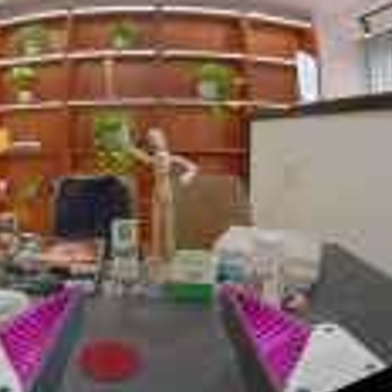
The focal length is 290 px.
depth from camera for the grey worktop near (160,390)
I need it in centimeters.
32.4 centimeters
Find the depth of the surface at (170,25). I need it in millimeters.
2494 millimeters
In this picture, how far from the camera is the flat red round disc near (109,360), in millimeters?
372 millimeters
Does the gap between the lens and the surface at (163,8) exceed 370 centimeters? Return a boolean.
false
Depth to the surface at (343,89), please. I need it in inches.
105.5 inches
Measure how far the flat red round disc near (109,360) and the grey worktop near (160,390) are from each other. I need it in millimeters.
95 millimeters
